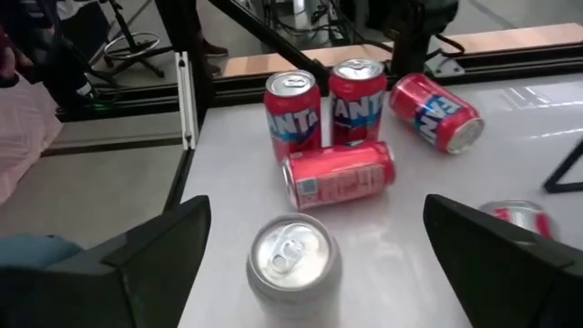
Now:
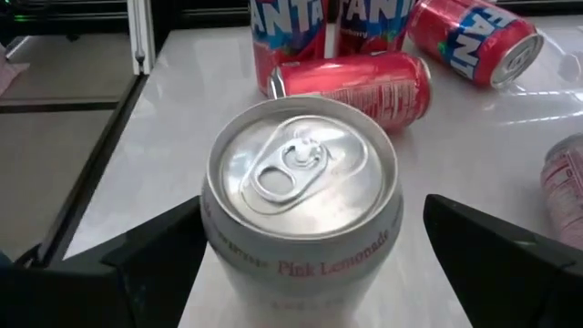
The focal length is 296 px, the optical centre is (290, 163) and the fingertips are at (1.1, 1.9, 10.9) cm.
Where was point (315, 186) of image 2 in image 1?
[297, 263]
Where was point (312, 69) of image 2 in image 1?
[311, 159]
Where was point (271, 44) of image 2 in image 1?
[283, 138]
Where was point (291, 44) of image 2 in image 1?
[297, 138]
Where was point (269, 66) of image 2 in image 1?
[282, 152]
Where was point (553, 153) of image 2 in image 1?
[489, 208]
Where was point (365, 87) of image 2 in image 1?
[346, 172]
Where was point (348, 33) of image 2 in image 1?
[337, 124]
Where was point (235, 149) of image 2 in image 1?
[261, 245]
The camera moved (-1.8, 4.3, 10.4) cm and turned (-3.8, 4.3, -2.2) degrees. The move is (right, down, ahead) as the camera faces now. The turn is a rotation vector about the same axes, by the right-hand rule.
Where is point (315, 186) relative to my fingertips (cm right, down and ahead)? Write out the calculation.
In image 1: (297, 263)
Lens distortion: small
With the camera's turn undone = (297, 263) rotated by (3.8, -4.3, 2.2) degrees = (271, 241)
Shift in y = 241 - 186 = 55 px
Pixels from centre = 241 - 163 = 78 px
Depth = (focal length * move down - pixels from centre * move ahead) / shift = (296 * 4.3 - 78 * 10.4) / 55 = (1272.8 - 811.2) / 55 = 461.6 / 55 = 8.4 cm
Right of the camera = (x - centre x) * depth / focal length = (315 - 290) * 8.4 / 296 = 0.7 cm
Down from the camera = (y - centre y) * depth / focal length = (186 - 163) * 8.4 / 296 = 0.7 cm
Offset = (right, down, depth) - fingertips = (0.7, 0.7, 8.4) - (1.1, 1.9, 10.9) = (-0.4, -1.2, -2.5) cm
Between the fingers? no
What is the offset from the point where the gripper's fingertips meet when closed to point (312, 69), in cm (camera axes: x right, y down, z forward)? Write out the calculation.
In image 1: (311, 159)
Lens distortion: small
With the camera's turn undone = (311, 159) rotated by (3.8, -4.3, 2.2) degrees = (289, 140)
Shift in y = 140 - 69 = 71 px
Pixels from centre = 140 - 163 = -23 px
Depth = (focal length * move down - pixels from centre * move ahead) / shift = (296 * 4.3 - (-23) * 10.4) / 71 = (1272.8 - (-239.2)) / 71 = 1512 / 71 = 21.3 cm
Right of the camera = (x - centre x) * depth / focal length = (312 - 290) * 21.3 / 296 = 1.6 cm
Down from the camera = (y - centre y) * depth / focal length = (69 - 163) * 21.3 / 296 = -6.8 cm
Offset = (right, down, depth) - fingertips = (1.6, -6.8, 21.3) - (1.1, 1.9, 10.9) = (0.5, -8.7, 10.4) cm
Between the fingers? no
